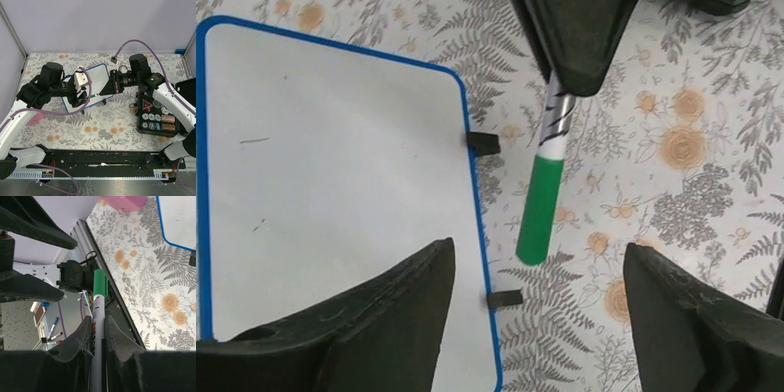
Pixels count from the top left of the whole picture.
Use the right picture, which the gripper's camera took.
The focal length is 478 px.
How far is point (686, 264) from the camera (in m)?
0.422
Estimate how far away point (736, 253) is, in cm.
41.8
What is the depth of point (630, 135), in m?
0.446
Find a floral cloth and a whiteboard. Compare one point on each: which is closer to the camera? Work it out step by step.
Floral cloth: at (690, 147), depth ≈ 43.7 cm
Whiteboard: at (336, 192), depth ≈ 34.3 cm
Comparison: 34.3 < 43.7
Closer: whiteboard
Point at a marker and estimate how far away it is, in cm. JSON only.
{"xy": [540, 203], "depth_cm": 17.4}
